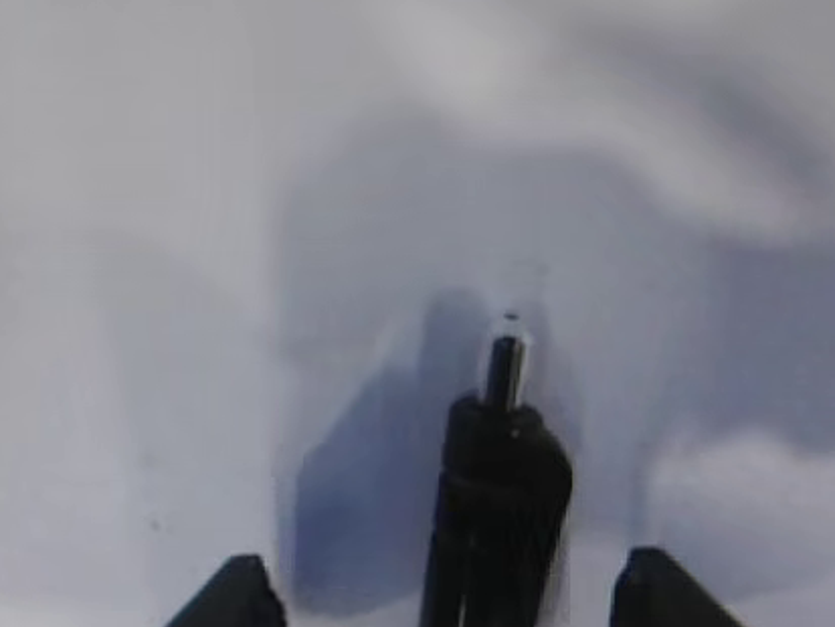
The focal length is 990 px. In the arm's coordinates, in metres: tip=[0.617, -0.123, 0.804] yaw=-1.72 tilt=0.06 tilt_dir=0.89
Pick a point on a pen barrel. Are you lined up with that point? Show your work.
Pen barrel: pixel (482, 595)
Going straight down, the gripper lands at: (435, 580)
Gap right in the image ≈ 0.005 m
Gap up in the image ≈ -0.002 m
Image right, in the arm's axes = (cos(yaw), sin(yaw)) = (cos(-1.72), sin(-1.72)) = (-0.149, -0.989)
Image up, in the arm's axes = (-sin(yaw), cos(yaw)) = (0.989, -0.149)
Move = gap right * image right + gap up * image up = 0.005 * (-0.149, -0.989) + (-0.002) * (0.989, -0.149) = (-0.003, -0.005) m
Goal = tip + move = (0.617, -0.123) + (-0.003, -0.005) = (0.614, -0.128) m
Length of the move = sqrt((-0.003)^2 + (-0.005)^2) = 0.006 m
Lined up (within 0.02 m)? 0.006 < 0.02, so yes
